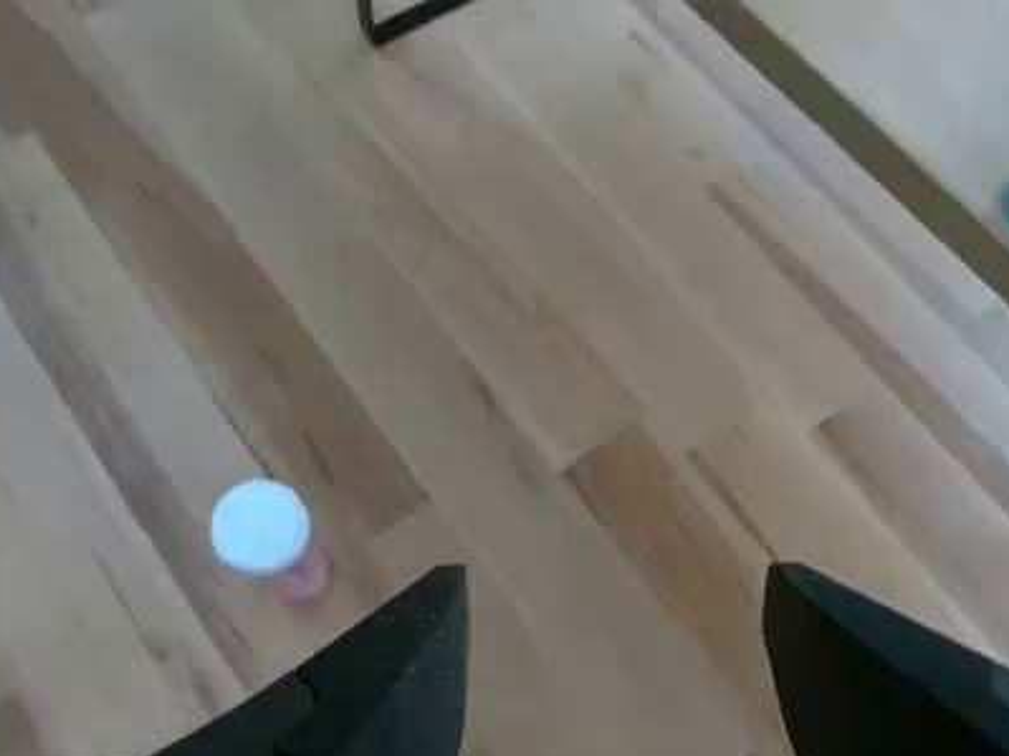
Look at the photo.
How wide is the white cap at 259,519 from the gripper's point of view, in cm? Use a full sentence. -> A gripper closing on the white cap at 259,519 needs an opening of about 2.7cm.
